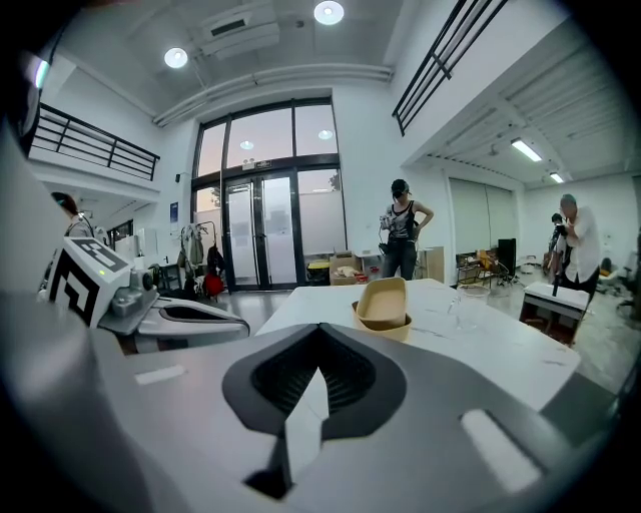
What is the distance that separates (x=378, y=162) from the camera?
101.44 inches

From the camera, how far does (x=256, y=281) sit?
117.40 inches

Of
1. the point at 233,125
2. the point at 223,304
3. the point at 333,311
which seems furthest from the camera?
the point at 233,125

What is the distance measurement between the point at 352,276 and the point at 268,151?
9.752 feet

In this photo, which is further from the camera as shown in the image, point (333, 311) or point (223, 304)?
point (223, 304)

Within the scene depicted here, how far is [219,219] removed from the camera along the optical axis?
290.2 cm

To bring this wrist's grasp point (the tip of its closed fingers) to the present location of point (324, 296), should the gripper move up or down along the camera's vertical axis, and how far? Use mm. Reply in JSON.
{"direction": "down", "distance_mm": 133}

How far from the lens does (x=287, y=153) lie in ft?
9.119

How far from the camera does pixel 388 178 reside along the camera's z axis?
2590 mm

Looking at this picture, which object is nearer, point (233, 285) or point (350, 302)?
point (350, 302)

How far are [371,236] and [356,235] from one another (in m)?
0.278

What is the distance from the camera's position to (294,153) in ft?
9.114

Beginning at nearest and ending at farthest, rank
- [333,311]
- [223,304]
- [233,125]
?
[333,311], [223,304], [233,125]

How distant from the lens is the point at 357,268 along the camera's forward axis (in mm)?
2355

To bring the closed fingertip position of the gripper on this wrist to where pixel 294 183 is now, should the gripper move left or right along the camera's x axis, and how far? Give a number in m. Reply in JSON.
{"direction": "left", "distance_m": 0.510}

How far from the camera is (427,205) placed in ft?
8.469

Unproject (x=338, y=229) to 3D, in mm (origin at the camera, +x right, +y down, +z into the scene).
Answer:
(333, -410, 2925)

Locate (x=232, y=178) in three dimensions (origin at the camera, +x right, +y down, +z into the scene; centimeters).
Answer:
(-190.0, -155.7, 282.7)

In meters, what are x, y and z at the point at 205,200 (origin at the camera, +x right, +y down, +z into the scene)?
(-2.622, -1.140, 2.879)

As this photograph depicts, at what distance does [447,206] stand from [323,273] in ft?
9.494

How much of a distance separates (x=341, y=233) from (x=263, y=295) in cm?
191.1

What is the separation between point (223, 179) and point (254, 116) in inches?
67.66

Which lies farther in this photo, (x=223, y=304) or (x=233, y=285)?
(x=233, y=285)

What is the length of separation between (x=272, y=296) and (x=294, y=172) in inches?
96.33

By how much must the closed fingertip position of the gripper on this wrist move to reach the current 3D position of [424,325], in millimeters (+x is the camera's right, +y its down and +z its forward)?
(263, 132, 206)

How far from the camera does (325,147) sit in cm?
276.6

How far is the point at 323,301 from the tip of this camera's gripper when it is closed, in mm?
465
